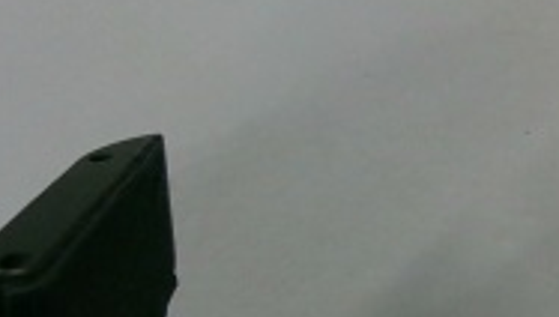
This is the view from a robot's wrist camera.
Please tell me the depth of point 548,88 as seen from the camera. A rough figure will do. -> Estimated at 16 cm.
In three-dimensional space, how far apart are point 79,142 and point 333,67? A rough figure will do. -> Approximately 7 cm.
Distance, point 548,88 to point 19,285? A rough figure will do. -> That's roughly 13 cm.
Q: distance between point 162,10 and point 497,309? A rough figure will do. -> I'd say 13 cm.
